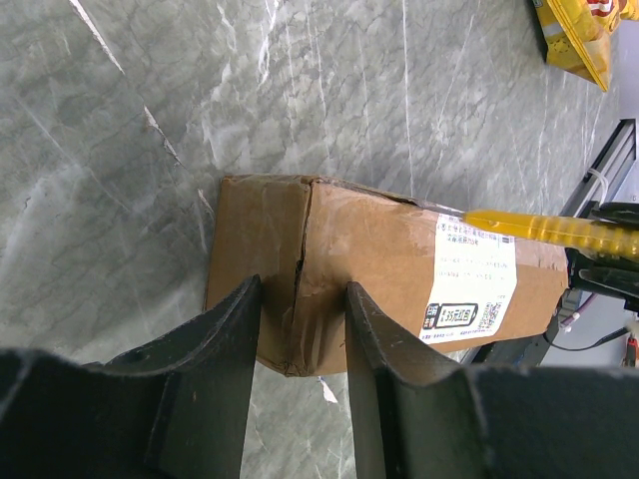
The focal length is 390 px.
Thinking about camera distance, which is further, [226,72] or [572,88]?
[572,88]

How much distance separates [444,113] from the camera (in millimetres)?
290

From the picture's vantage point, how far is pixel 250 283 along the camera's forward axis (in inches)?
5.30

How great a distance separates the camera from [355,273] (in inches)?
5.84

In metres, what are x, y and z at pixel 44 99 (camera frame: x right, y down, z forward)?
(-0.097, -0.051, 0.137)

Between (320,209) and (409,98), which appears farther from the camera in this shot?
(409,98)

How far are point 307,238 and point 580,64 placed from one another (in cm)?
36.7

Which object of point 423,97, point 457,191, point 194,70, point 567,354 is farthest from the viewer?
point 567,354

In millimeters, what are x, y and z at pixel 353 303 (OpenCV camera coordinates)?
(11, 18, 116)

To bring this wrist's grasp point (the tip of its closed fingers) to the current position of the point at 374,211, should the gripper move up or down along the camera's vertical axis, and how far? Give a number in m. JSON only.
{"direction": "up", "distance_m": 0.030}

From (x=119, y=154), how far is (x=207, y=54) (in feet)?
0.193

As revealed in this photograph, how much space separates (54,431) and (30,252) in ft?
0.430

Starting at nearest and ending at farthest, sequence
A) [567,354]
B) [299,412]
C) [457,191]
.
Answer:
1. [299,412]
2. [457,191]
3. [567,354]

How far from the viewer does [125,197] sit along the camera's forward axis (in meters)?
0.159

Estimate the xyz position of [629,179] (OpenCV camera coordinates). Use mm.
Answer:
(512, -103, 635)

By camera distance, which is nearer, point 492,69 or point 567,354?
point 492,69

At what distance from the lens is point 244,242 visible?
15.9 centimetres

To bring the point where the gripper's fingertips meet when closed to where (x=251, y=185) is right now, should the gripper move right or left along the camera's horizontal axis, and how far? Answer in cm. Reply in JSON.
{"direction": "left", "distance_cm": 2.1}

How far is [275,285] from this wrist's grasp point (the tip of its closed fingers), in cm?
1.2

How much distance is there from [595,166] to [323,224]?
559mm

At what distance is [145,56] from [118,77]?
1.4 cm

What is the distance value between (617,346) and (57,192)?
99.4 cm

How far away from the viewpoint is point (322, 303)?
0.463 ft

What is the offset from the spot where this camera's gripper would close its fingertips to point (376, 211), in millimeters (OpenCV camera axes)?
(29, -30, 2)

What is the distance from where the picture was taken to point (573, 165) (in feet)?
1.565

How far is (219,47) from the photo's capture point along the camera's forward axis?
17.4cm

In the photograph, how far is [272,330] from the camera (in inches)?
5.65
